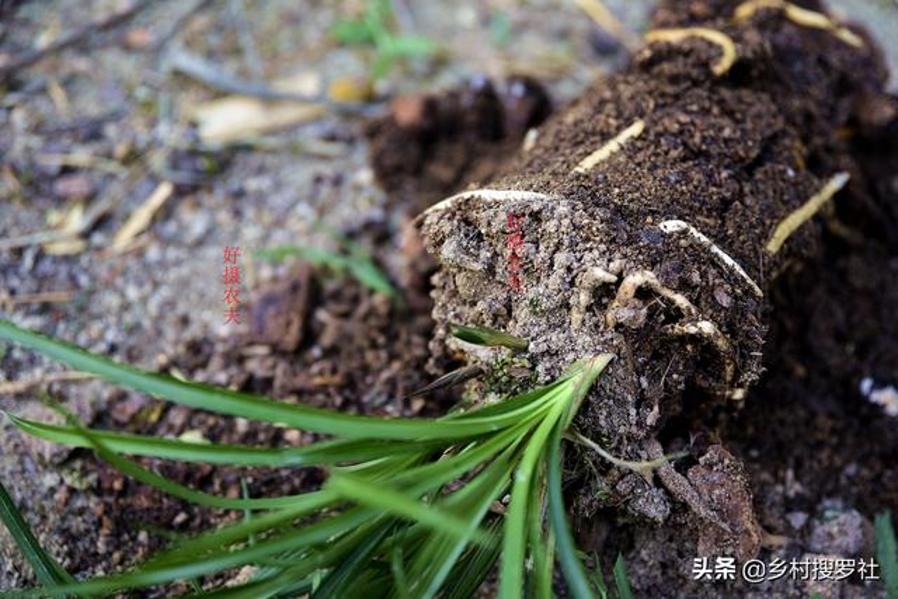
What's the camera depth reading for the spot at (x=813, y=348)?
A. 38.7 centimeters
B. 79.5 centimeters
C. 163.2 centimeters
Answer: A.
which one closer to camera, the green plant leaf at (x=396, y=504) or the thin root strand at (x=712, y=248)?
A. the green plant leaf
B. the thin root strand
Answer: A.
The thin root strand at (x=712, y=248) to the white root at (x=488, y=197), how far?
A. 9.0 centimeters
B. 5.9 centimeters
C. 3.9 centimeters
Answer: B.
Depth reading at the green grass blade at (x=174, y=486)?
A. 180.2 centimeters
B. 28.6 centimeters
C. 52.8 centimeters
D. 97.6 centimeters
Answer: B.
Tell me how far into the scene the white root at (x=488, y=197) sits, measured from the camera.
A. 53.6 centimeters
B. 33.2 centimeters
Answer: B.
